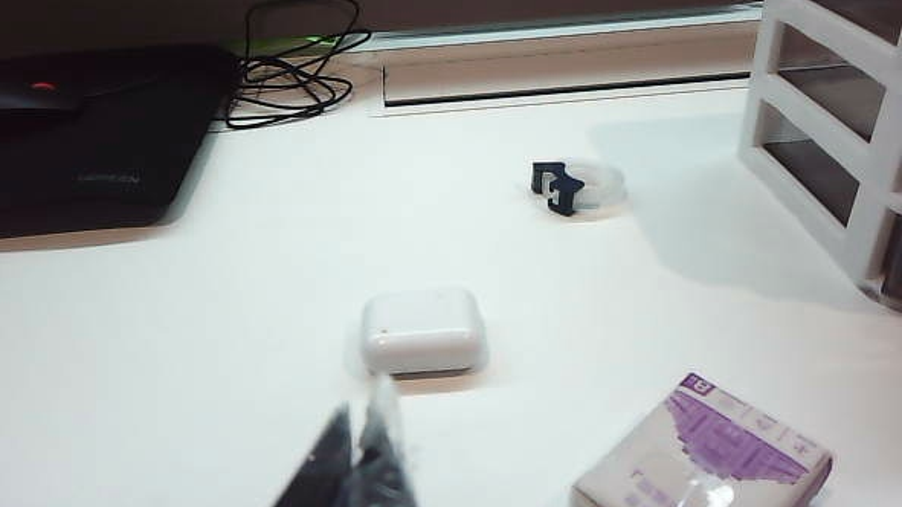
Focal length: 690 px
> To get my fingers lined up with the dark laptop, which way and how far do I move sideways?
About 9.5 in left, I think.
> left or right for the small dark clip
Right, no doubt.
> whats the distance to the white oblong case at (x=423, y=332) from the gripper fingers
My estimate: 8.5 in.
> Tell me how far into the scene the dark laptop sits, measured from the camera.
The dark laptop sits about 18.6 in away.
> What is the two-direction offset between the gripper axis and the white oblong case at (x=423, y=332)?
Move 0.2 in right and 5.4 in down.
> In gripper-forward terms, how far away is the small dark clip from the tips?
It's 11.4 in.
